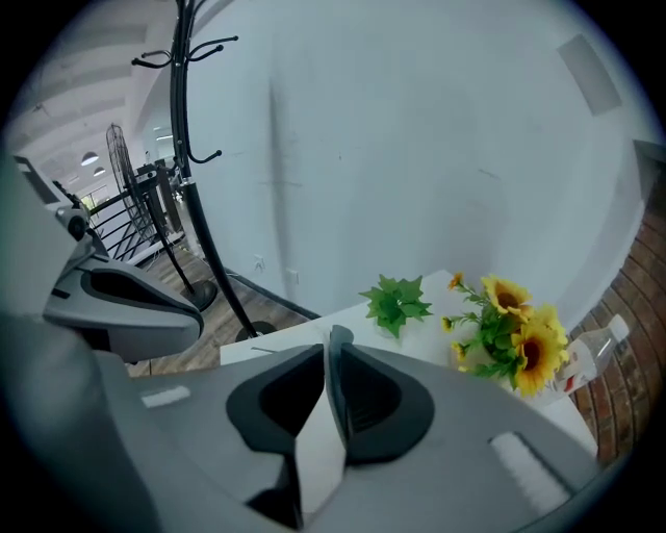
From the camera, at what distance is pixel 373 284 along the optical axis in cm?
70.5

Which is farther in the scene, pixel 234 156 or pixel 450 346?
pixel 234 156

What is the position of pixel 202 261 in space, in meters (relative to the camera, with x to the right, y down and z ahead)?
(-1.577, -0.048, 1.573)

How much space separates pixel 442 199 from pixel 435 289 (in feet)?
0.94

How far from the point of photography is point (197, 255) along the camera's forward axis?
5.414ft

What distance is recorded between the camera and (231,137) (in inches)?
23.43

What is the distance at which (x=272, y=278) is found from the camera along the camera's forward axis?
1.05 m

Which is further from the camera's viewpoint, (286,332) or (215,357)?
(215,357)

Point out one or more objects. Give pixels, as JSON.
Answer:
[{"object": "coat stand", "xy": [191, 156]}]

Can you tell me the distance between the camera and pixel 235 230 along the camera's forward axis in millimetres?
966

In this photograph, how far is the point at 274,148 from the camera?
55.1 cm

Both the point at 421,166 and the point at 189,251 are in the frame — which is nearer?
the point at 421,166

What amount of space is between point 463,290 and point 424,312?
0.240 feet

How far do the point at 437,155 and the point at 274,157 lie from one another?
619 mm

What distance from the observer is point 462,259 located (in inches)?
18.46

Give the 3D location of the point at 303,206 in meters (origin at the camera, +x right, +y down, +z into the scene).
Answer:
(-0.130, -0.255, 0.648)

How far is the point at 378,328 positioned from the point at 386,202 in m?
0.42

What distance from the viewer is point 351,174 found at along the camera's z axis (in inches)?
19.59
